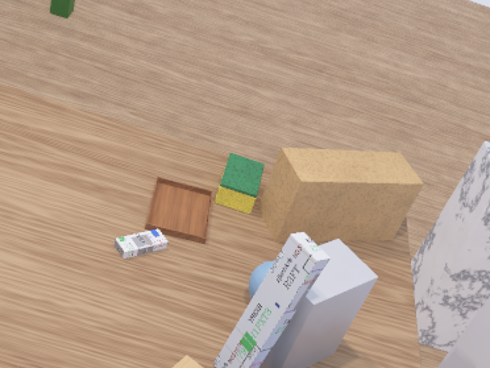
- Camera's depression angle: 35 degrees
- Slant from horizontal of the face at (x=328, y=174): 1 degree
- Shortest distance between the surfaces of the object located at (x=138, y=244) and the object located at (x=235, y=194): 126 mm
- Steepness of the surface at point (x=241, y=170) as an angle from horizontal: 0 degrees
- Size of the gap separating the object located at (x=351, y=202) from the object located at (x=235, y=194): 9 mm
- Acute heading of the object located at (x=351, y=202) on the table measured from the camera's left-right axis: 20 degrees
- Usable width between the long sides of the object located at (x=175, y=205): 81 mm
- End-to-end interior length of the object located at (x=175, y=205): 106 mm
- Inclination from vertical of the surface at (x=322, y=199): 0 degrees
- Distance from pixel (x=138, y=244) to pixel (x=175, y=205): 121 mm
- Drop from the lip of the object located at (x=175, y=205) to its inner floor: 9 mm
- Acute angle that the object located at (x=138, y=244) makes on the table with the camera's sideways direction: 35 degrees
